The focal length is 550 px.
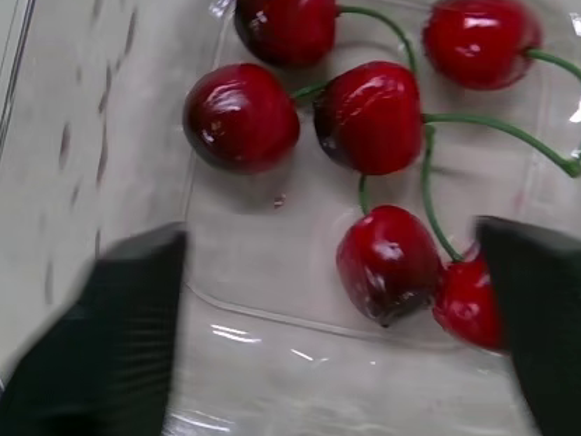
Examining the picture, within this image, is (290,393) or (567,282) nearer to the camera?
(567,282)

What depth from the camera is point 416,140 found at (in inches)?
6.02

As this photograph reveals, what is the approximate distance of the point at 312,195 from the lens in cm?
17.2

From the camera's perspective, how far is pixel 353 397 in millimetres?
172

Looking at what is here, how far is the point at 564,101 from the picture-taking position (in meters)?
0.169

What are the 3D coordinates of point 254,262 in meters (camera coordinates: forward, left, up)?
(0.172, 0.011, -0.014)

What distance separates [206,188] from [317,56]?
0.173 feet

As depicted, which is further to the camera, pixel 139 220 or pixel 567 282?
pixel 139 220

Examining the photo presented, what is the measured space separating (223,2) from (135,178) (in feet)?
0.205

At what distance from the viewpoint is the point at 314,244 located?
0.565 ft

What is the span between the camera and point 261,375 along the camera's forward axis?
17.2cm

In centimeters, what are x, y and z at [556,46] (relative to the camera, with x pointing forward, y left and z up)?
(17.0, -8.4, 5.4)

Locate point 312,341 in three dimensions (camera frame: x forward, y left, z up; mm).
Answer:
(173, -7, -38)

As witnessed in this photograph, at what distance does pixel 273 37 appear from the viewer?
15.2cm

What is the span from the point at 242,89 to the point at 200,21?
1.52 inches

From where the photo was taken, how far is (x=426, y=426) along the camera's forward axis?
6.75 inches

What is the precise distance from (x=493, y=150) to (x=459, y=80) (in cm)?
2.8

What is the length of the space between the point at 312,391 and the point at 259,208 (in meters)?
0.059

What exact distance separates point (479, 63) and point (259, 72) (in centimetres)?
6.2

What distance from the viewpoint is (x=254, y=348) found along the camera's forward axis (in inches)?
6.79
